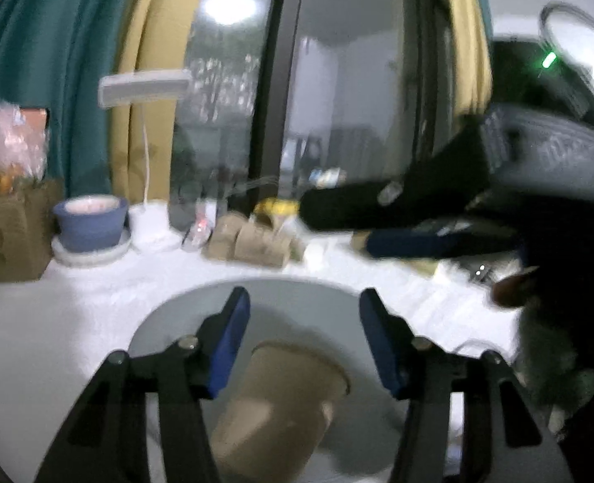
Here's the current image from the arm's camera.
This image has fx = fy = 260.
**Please tell me the depth of the spot at pixel (x=370, y=92) as seen from the camera. Tell me briefly.**
Approximately 0.882 m.

**the spot at pixel (x=225, y=400) further than 0.08 m from cam**
Yes

**the depth at the spot at pixel (x=456, y=278)? Tell me briefly.**
Depth: 0.439 m.

**what is distance between the spot at pixel (x=388, y=306) and the spot at pixel (x=364, y=267)
Tell me briefly.**
roughly 0.136 m

**So how far away from us is the spot at pixel (x=364, y=267) in this picture? Tell me briefly.**
Estimated at 0.471 m.

